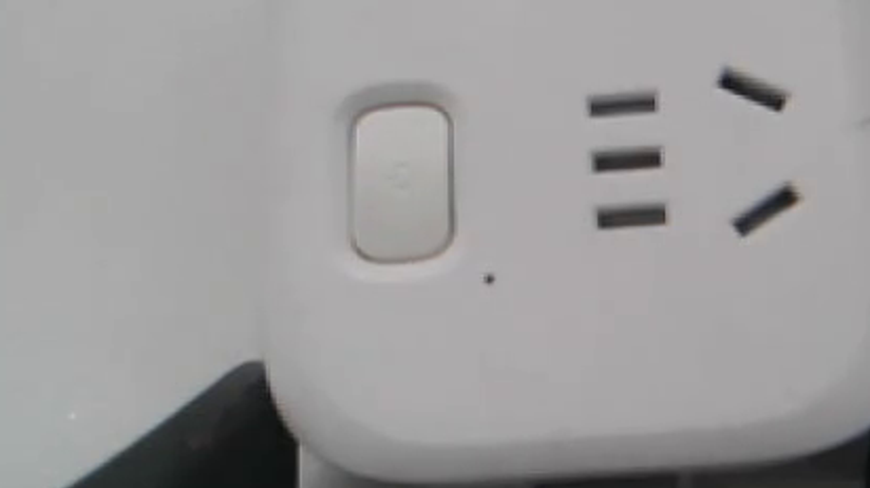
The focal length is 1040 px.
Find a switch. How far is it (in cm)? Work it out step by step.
Location: (400, 142)
Edge pixels: (402, 106), (402, 260)
Apparent span = 260 - 106 = 154 px
Actual span ≈ 1.6 cm
Distance from the camera = focal length · actual span / apparent span = 1040 · 1.6 / 154 = 10.8 cm
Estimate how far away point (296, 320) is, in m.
0.102
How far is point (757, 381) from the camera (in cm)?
9.7
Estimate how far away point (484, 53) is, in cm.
10.5
